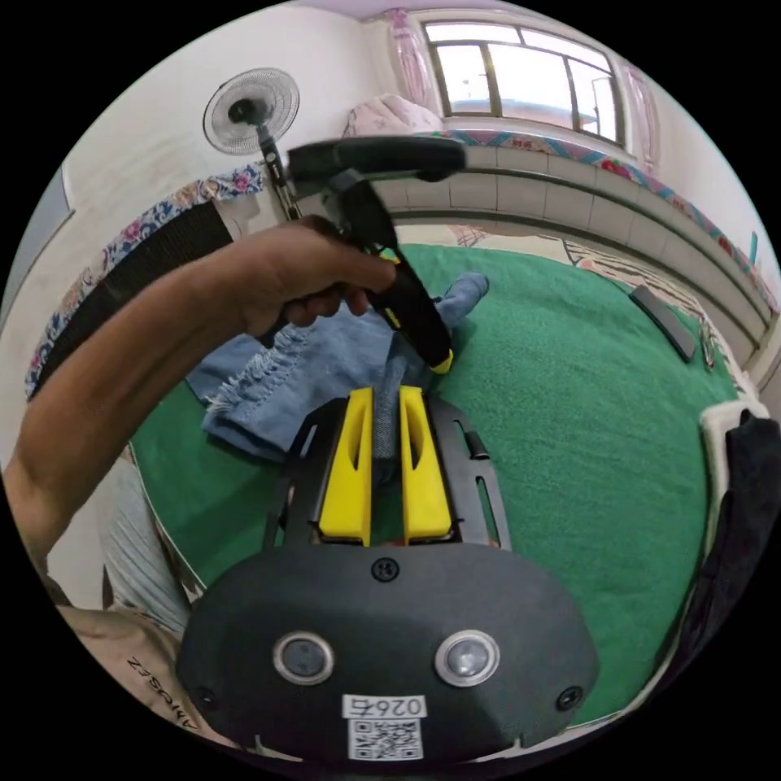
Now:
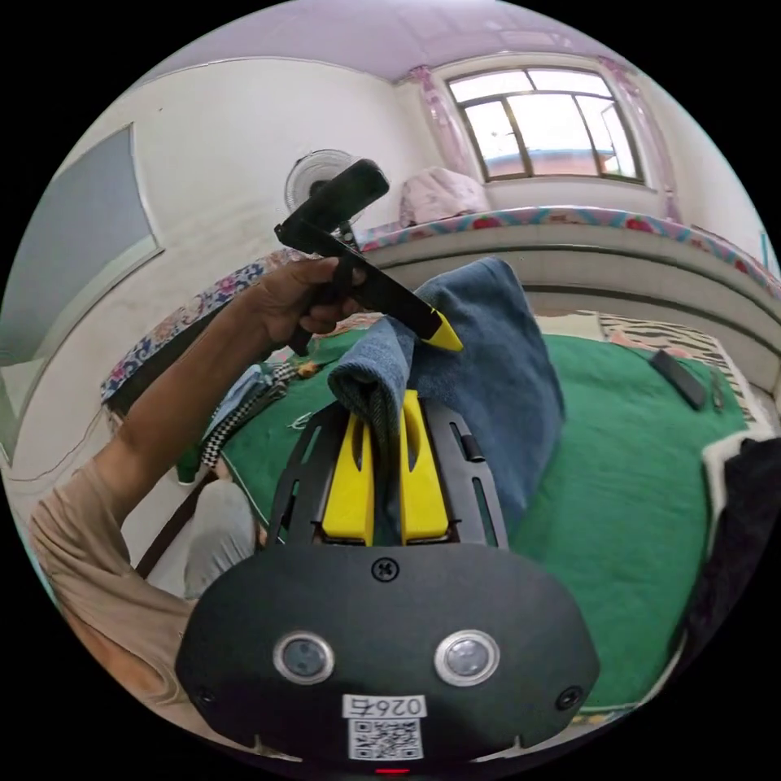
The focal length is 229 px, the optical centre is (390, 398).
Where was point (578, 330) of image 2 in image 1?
[540, 251]
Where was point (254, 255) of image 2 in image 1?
[165, 193]
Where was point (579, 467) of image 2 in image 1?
[554, 431]
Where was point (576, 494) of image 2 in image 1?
[550, 478]
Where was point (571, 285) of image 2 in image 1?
[530, 216]
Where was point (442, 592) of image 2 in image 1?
on the gripper
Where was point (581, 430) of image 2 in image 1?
[554, 372]
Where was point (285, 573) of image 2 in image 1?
on the gripper
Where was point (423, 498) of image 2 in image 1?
moved
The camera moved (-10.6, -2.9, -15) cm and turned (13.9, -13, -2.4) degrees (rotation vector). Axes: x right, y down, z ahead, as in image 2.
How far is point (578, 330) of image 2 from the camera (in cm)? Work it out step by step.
In image 1: (540, 251)
Lens distortion: too large to triangulate
Depth ≈ 55.4 cm
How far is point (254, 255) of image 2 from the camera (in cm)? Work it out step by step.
In image 1: (165, 193)
Lens distortion: too large to triangulate
Depth ≈ 116.4 cm
